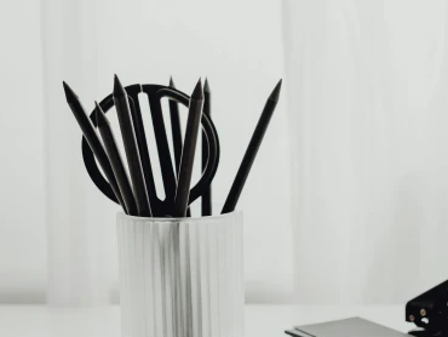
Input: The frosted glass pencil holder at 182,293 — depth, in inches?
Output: 31.0 inches.
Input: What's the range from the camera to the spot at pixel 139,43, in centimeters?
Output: 107.0 centimeters.
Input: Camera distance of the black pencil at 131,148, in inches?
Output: 30.1 inches.
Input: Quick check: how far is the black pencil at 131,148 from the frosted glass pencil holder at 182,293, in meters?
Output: 0.097 meters.
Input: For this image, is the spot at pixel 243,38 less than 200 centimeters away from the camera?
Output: Yes.
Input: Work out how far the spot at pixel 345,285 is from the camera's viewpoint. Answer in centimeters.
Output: 107.6 centimeters.
